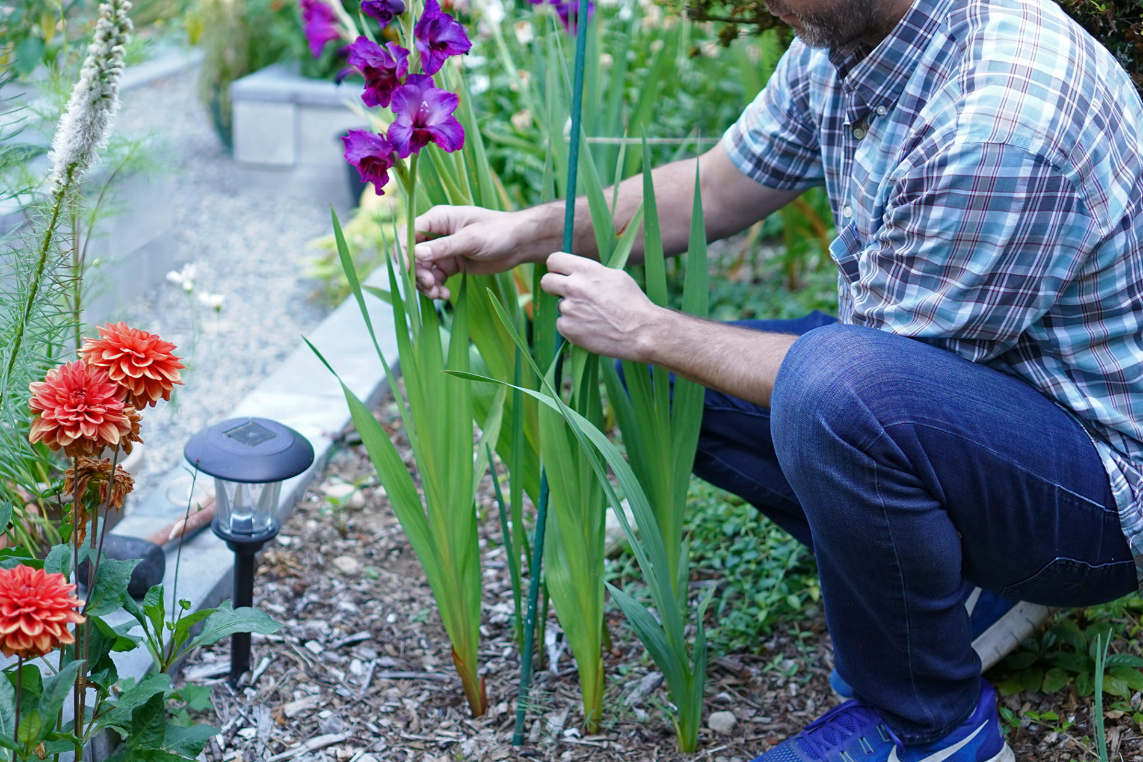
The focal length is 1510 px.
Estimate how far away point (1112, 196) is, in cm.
134.0
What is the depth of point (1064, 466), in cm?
137.9
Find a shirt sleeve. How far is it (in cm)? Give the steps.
Position in the image: (970, 248)
Edges: (853, 306), (1081, 198)
Apparent size = √((1081 − 853)² + (306 − 198)²) = 252 px
Real size ≈ 22.6 cm
Distance = focal length × real size ÷ apparent size = 1510 × 22.6 ÷ 252 = 135.4 cm
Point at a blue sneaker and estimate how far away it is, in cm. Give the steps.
Position in the image: (988, 631)
Edges: (832, 688), (1054, 610)
Apparent size = √((1054 − 832)² + (688 − 610)²) = 235 px
Real size ≈ 24.9 cm
Distance = focal length × real size ÷ apparent size = 1510 × 24.9 ÷ 235 = 160.0 cm
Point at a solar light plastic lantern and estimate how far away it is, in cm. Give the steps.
Position in the image: (247, 498)
Edges: (236, 683), (251, 418)
Apparent size = √((251 − 236)² + (683 − 418)²) = 265 px
Real size ≈ 27.0 cm
Distance = focal length × real size ÷ apparent size = 1510 × 27.0 ÷ 265 = 153.8 cm
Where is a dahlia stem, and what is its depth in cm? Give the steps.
Position in the image: (74, 570)
Edges: (77, 455), (79, 760)
Apparent size = √((79 − 77)² + (760 − 455)²) = 305 px
Real size ≈ 26.2 cm
Distance = focal length × real size ÷ apparent size = 1510 × 26.2 ÷ 305 = 129.7 cm
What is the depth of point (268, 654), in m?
1.66
